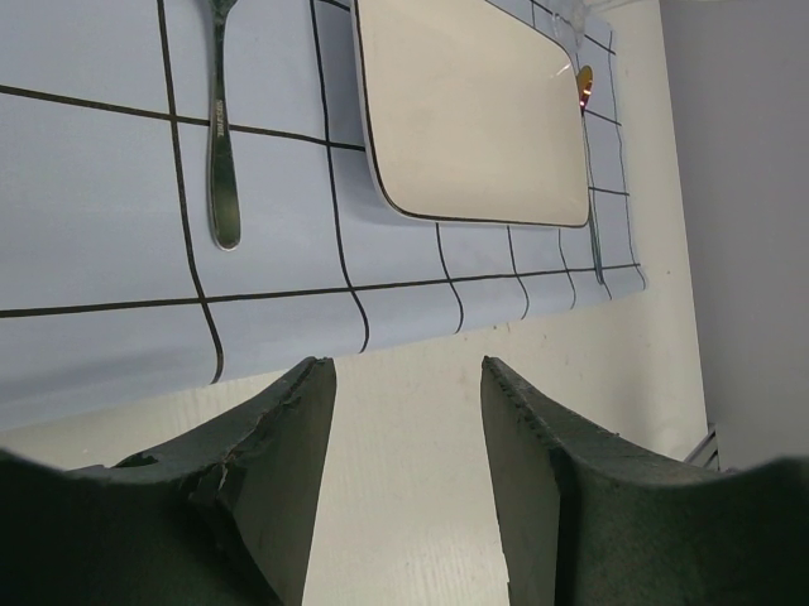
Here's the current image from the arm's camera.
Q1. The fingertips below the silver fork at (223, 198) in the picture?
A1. yes

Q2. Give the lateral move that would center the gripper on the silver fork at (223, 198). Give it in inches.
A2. left: 3.3

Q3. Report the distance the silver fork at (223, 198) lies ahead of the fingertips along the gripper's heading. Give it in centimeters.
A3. 10.0

